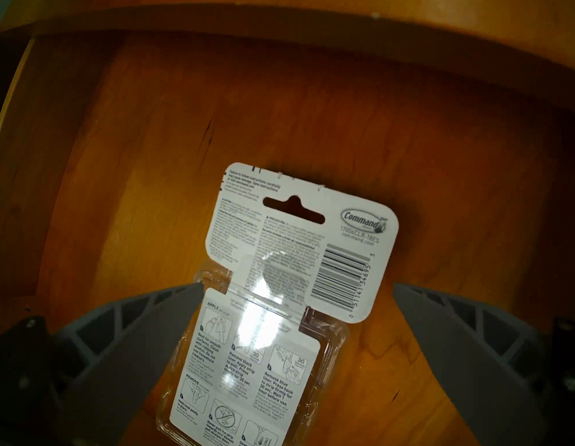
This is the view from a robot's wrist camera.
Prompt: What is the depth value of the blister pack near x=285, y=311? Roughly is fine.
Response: Approximately 14 centimeters.

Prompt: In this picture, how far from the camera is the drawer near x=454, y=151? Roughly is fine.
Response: That's 14 centimeters.

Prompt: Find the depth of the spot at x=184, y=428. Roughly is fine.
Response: It's about 16 centimeters away.

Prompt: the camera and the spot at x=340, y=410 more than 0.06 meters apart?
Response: yes

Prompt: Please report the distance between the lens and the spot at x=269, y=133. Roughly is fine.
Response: 18 centimeters, roughly.

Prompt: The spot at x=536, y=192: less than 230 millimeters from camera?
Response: yes

